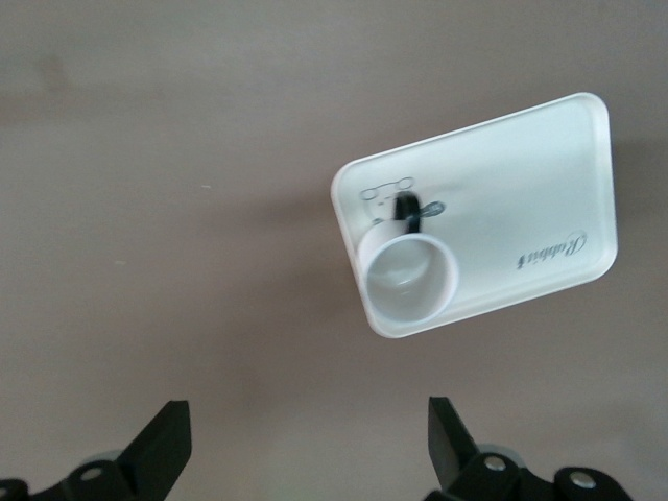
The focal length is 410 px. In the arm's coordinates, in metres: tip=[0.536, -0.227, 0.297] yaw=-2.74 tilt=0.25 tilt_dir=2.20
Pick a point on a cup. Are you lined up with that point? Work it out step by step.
Cup: at (409, 270)
Going straight down, the gripper lands at: (311, 222)
Error right in the picture ≈ 0.113 m
Error up in the picture ≈ -0.061 m
Picture right, in the arm's axes = (cos(yaw), sin(yaw)) = (cos(-2.74), sin(-2.74)) = (-0.920, -0.391)
Picture up, in the arm's axes = (-sin(yaw), cos(yaw)) = (0.391, -0.920)
Move = error right * picture right + error up * picture up = 0.113 * (-0.920, -0.391) + (-0.061) * (0.391, -0.920) = (-0.128, 0.012) m
Target = tip + move = (0.536, -0.227) + (-0.128, 0.012) = (0.408, -0.215) m
Distance to move = sqrt((-0.128)^2 + 0.012^2) = 0.129 m
Lined up (within 0.02 m)? 0.129 >= 0.02, so no
